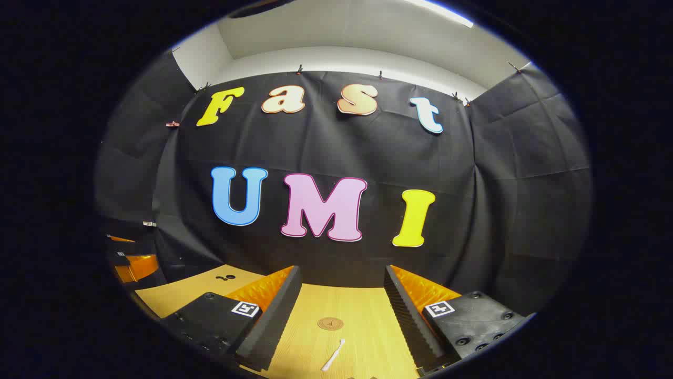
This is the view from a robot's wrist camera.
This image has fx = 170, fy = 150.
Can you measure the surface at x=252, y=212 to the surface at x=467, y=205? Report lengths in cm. 107.8
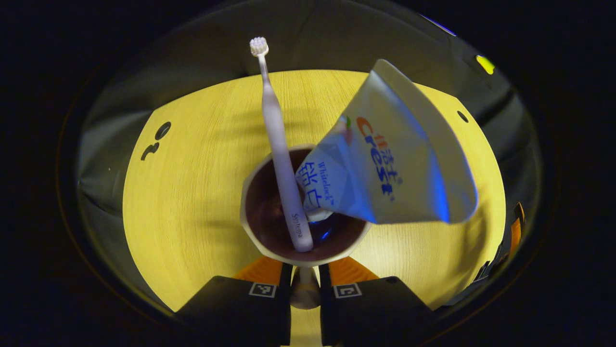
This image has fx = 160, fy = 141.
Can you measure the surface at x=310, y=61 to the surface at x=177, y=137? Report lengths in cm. 31.1
